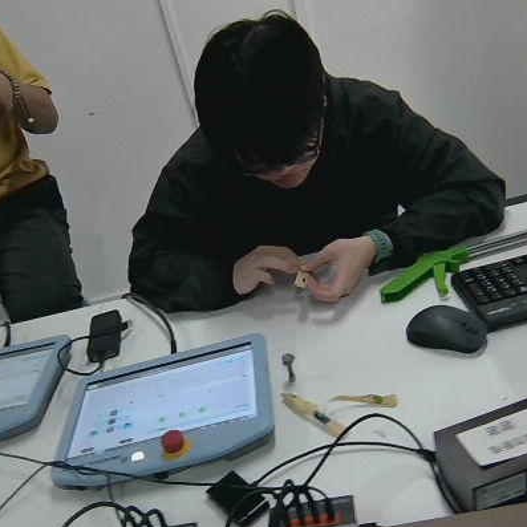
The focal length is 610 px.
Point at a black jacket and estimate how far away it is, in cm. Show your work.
Location: (385, 159)
Edges: (135, 224), (467, 149)
Size in the image = √((467 - 135)² + (224 - 149)²) = 340 px
True size ≈ 60.8 cm
Depth = focal length × true size / size in the image = 610 × 60.8 / 340 = 109.1 cm
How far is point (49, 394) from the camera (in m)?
0.96
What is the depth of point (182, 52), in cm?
206.9
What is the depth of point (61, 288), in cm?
131.4
